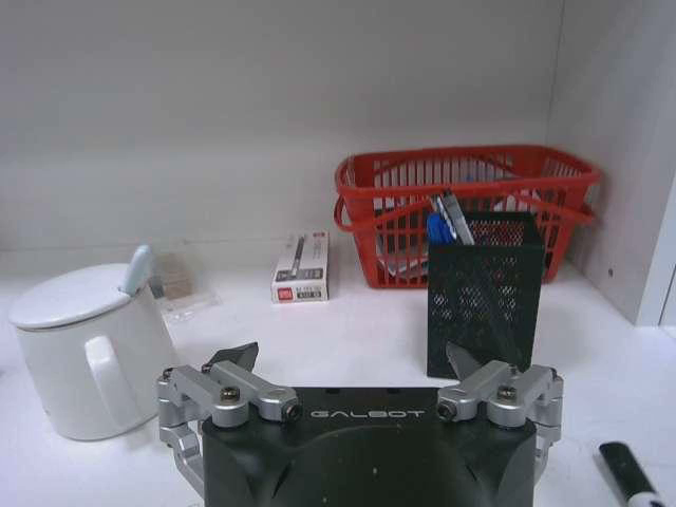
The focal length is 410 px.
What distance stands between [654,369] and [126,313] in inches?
14.66

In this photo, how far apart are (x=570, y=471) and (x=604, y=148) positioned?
11.54 inches

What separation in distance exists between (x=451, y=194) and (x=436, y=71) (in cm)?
24.6

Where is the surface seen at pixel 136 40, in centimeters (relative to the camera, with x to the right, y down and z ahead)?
(-24.2, -26.6, 50.3)

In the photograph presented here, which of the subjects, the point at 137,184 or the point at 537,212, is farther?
the point at 137,184

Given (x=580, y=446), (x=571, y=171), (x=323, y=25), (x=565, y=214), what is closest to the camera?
(x=580, y=446)

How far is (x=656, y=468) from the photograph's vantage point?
230 mm

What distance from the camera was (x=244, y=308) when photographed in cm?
42.2

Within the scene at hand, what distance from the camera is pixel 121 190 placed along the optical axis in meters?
0.587

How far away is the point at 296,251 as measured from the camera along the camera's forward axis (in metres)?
0.490

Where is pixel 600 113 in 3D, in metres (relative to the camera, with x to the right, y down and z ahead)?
(0.252, -0.135, 0.388)

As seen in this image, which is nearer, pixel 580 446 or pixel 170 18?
pixel 580 446

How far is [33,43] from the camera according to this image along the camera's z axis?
0.515 meters

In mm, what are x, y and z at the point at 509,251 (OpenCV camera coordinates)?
(109, -3, 255)

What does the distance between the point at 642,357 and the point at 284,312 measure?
0.301m

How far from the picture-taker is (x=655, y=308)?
0.338 meters

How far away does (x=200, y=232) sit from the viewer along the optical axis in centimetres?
60.3

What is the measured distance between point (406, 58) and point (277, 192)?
0.235 metres

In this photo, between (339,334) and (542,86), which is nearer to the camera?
(339,334)

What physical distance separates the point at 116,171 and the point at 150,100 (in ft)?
0.377

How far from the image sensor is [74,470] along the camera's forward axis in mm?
257

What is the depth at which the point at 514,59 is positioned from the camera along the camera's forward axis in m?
0.479

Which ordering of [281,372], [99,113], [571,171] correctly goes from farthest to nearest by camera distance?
[99,113] → [571,171] → [281,372]
